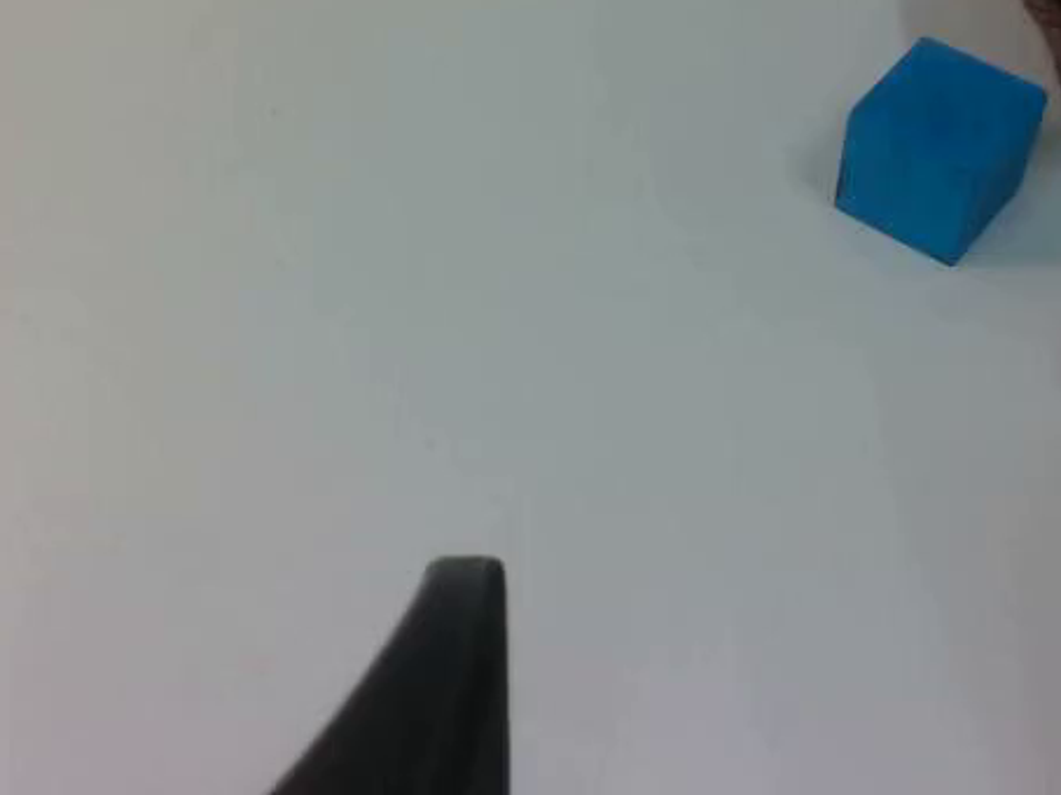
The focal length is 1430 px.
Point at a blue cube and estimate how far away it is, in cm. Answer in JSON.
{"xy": [935, 148], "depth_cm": 47.9}
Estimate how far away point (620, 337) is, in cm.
49.5
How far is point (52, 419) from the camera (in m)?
0.485
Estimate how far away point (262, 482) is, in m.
0.464
